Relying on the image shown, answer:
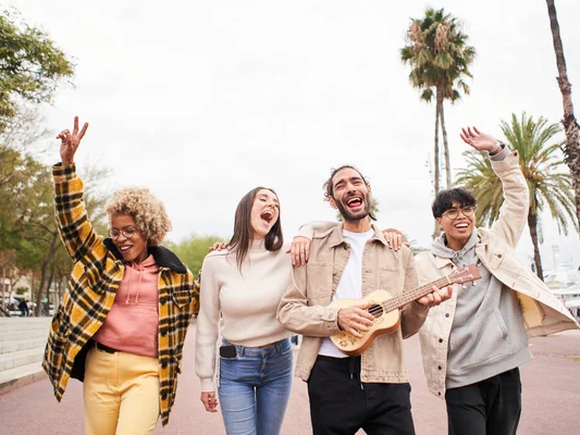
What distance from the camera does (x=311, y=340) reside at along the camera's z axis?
10.7 ft

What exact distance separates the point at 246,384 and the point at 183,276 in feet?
2.75

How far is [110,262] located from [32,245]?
35.6 meters

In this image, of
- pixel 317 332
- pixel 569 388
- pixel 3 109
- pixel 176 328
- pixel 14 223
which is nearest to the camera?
pixel 317 332

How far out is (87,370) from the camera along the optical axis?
3586mm

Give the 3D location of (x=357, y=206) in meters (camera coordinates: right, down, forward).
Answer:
(0.42, -0.07, 3.51)

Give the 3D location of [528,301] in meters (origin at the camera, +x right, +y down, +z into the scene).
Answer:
(1.62, 0.57, 3.82)

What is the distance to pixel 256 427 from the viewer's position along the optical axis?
149 inches

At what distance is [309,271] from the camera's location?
3.45m

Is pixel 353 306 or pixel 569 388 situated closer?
pixel 353 306

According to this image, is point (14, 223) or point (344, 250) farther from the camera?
point (14, 223)

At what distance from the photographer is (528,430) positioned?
6437 mm

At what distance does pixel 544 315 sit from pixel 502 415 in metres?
0.72

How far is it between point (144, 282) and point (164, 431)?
3963mm

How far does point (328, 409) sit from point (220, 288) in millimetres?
1230

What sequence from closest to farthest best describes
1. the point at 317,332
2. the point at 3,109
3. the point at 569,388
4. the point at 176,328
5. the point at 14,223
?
1. the point at 317,332
2. the point at 176,328
3. the point at 569,388
4. the point at 3,109
5. the point at 14,223

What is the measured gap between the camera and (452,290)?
3.43 meters

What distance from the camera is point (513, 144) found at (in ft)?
89.0

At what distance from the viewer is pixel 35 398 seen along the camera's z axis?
9983 millimetres

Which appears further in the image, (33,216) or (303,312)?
(33,216)

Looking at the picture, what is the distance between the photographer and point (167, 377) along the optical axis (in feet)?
11.8

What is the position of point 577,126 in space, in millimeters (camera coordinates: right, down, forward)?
(7560, -2391, 14797)

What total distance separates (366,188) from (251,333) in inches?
47.9
